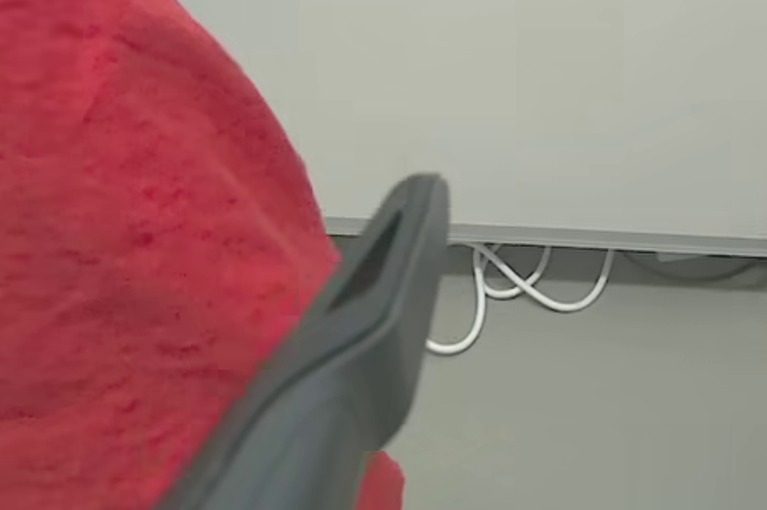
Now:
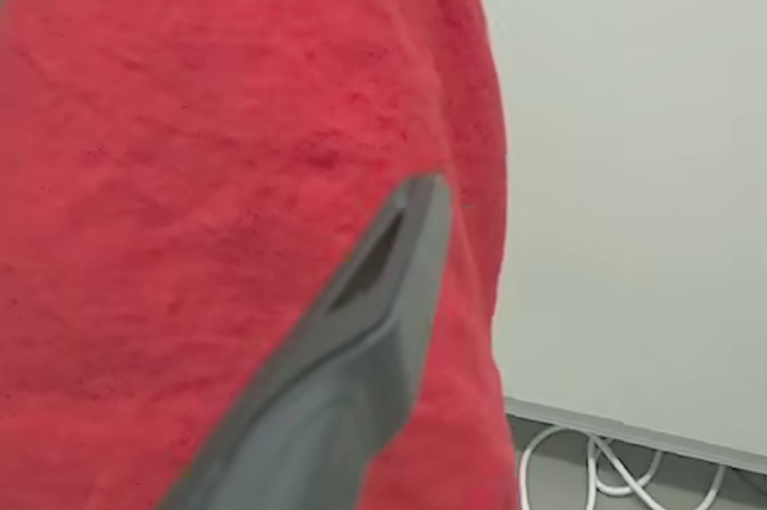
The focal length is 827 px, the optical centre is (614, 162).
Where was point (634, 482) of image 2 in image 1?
[523, 282]
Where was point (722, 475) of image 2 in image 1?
[611, 259]
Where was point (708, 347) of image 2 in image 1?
[573, 132]
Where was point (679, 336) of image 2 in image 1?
[542, 127]
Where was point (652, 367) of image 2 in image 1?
[520, 163]
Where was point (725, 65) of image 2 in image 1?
out of view
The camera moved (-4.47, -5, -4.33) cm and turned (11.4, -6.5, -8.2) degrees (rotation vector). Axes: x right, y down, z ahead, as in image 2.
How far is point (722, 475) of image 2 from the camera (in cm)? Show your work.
Match in image 1: (611, 259)
Lens distortion: small
With the camera's turn undone = (611, 259) rotated by (-11.4, 6.5, 8.2) degrees = (680, 438)
Parallax in x = 680 - 722 = -42 px
Pixels from centre = 680 - 614 = 66 px
Depth = (focal length · move right - pixels from centre · move ahead) / parallax = (827 · (-4.47) - 66 · (-4.33)) / (-42) = (-3696.69 - (-285.78)) / (-42) = -3410.91 / (-42) = 81.2 cm
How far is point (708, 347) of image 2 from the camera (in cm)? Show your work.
Match in image 1: (573, 132)
Lens distortion: small
With the camera's turn undone = (573, 132) rotated by (-11.4, 6.5, 8.2) degrees = (660, 299)
Parallax in x = 660 - 708 = -48 px
Pixels from centre = 660 - 614 = 46 px
Depth = (focal length · move right - pixels from centre · move ahead) / parallax = (827 · (-4.47) - 46 · (-4.33)) / (-48) = (-3696.69 - (-199.18)) / (-48) = -3497.51 / (-48) = 72.9 cm
